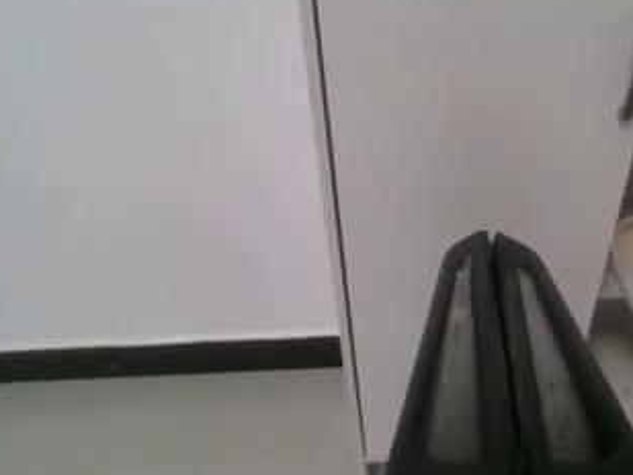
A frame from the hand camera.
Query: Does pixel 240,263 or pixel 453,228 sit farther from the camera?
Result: The farther one is pixel 240,263.
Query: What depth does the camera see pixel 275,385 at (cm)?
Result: I'd estimate 115.9 centimetres.
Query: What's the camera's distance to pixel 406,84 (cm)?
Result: Pixel 406,84 sits about 51.0 centimetres away.
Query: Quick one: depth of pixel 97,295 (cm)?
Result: Its depth is about 110.0 centimetres.
